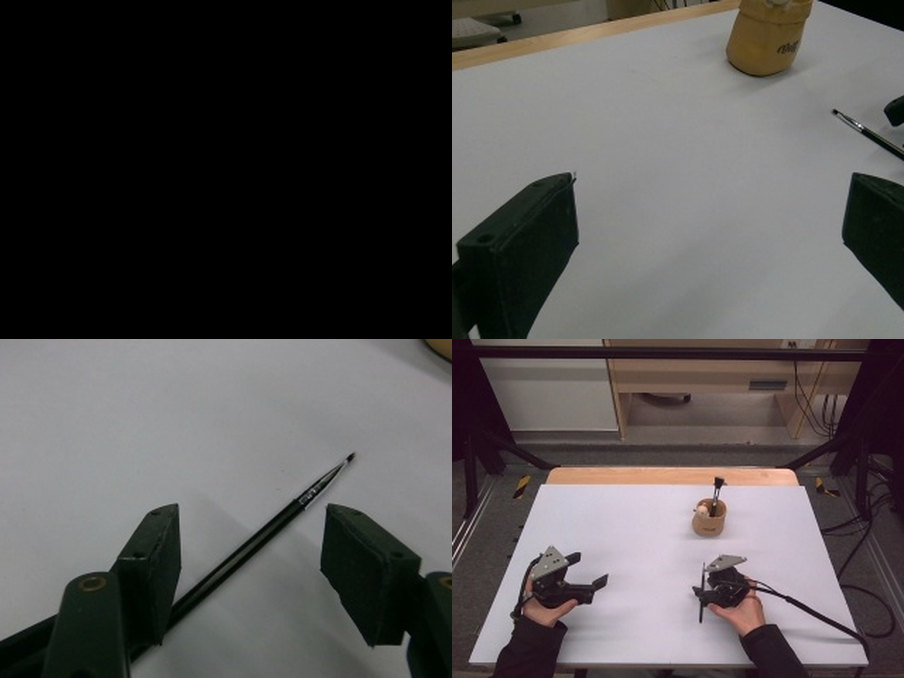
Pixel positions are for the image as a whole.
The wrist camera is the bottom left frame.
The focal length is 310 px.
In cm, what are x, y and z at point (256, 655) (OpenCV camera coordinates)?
(1.0, 4.9, 10.2)

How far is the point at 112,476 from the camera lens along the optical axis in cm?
13.1

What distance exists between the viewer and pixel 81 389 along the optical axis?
5.99 inches

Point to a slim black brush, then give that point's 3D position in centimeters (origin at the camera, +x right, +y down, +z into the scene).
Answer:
(259,541), at (1.3, 1.3, 11.6)

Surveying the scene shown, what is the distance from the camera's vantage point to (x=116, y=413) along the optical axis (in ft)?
0.48

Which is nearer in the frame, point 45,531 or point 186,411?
point 45,531

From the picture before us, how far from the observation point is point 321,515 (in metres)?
0.12

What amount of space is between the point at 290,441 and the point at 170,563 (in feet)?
0.28

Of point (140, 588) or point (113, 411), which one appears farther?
point (113, 411)

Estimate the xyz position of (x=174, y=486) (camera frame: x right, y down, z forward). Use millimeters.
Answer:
(-22, -9, 129)

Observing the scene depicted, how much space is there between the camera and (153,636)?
2.72 inches

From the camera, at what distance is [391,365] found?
6.23 inches

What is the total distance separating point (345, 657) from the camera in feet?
0.33

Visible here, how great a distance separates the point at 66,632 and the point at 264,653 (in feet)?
0.23

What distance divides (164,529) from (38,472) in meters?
0.09

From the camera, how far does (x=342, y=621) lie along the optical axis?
0.349 feet

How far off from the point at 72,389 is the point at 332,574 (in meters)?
0.15

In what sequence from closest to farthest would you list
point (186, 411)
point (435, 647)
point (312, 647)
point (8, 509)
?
point (435, 647), point (312, 647), point (8, 509), point (186, 411)
